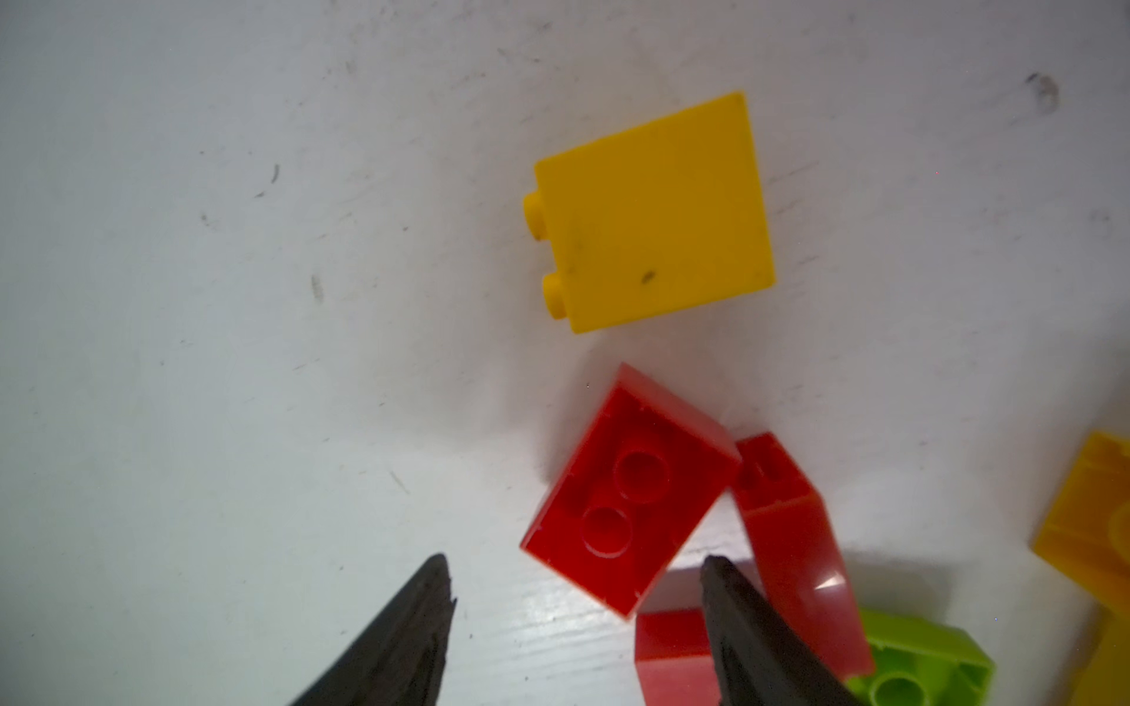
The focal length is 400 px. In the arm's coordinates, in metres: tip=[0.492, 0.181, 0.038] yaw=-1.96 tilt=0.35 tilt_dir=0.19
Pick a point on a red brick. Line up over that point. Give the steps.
Red brick: pixel (631, 488)
Where the gripper would land: (569, 562)
Offset right in the picture ≈ 0.015 m
Offset up in the picture ≈ 0.019 m
Picture right, in the arm's axes = (cos(yaw), sin(yaw)) = (cos(-1.96), sin(-1.96)) = (-0.379, -0.925)
Picture up, in the arm's axes = (-sin(yaw), cos(yaw)) = (0.925, -0.379)
Move = offset right × picture right + offset up × picture up = 0.015 × (-0.379, -0.925) + 0.019 × (0.925, -0.379) = (0.012, -0.021) m
Target = tip + move = (0.492, 0.181) + (0.012, -0.021) = (0.504, 0.160) m
Distance to move = √(0.012² + (-0.021)²) = 0.024 m
Lined up before moving (within 0.02 m)? 0.024 ≥ 0.02, so no
